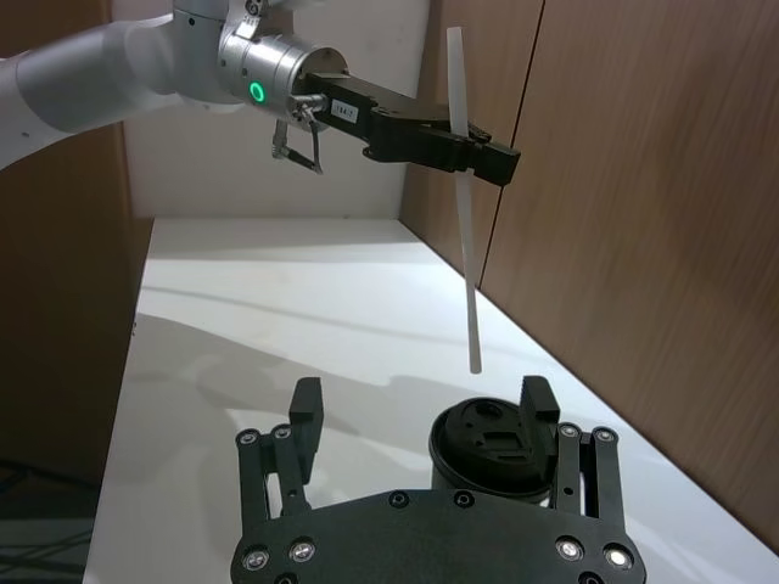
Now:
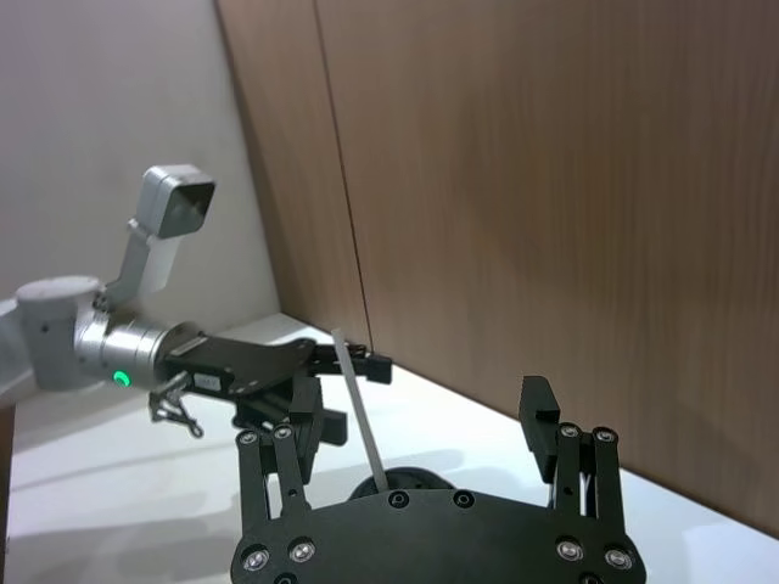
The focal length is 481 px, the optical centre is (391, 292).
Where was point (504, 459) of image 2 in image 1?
hidden
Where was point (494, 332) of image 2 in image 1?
[619, 310]
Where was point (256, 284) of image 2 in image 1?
[383, 184]
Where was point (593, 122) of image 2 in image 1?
out of view
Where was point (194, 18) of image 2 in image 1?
out of view
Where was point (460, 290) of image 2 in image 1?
[599, 255]
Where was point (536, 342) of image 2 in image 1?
[664, 335]
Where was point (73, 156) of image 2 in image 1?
hidden
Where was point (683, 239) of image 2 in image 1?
out of view
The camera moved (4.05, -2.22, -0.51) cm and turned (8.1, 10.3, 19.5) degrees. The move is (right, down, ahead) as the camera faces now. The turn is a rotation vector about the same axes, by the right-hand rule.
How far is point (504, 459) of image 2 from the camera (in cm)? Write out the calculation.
Match in image 1: hidden, so can't triangulate
Depth ≈ 50.3 cm
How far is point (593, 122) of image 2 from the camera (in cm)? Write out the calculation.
Match in image 1: out of view, so can't triangulate
Depth ≈ 40.8 cm
